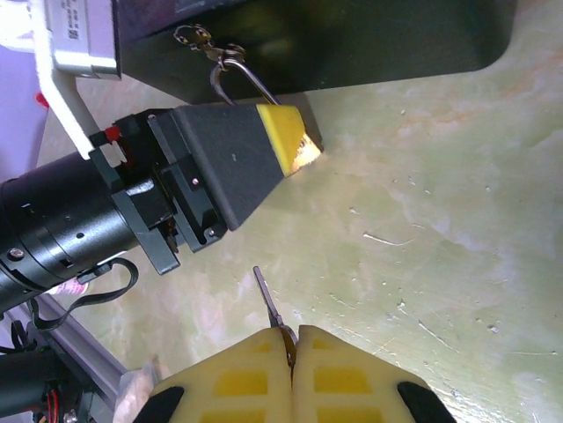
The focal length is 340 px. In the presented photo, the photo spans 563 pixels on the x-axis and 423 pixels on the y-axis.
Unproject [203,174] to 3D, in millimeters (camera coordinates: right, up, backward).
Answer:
(-36, 17, -153)

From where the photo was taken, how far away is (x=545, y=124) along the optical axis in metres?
0.14

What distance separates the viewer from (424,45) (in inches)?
5.53

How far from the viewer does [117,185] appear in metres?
0.14

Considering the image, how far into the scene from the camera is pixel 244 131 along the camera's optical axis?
162mm

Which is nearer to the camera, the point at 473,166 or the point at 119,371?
the point at 473,166

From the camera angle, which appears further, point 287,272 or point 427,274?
point 287,272

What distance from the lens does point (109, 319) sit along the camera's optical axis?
0.34 meters

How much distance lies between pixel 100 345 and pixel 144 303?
0.299ft

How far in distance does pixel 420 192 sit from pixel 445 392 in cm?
8.8

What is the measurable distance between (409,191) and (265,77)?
10.8 cm

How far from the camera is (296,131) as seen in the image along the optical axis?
0.18 metres

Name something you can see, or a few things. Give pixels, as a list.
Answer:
- thin dark metal key (272, 309)

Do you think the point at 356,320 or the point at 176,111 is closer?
the point at 176,111

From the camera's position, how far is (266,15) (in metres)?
0.14

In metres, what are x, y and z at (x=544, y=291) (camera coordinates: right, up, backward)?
(0.099, -0.030, -0.128)

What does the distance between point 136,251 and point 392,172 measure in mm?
250

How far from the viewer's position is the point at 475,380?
0.454 ft
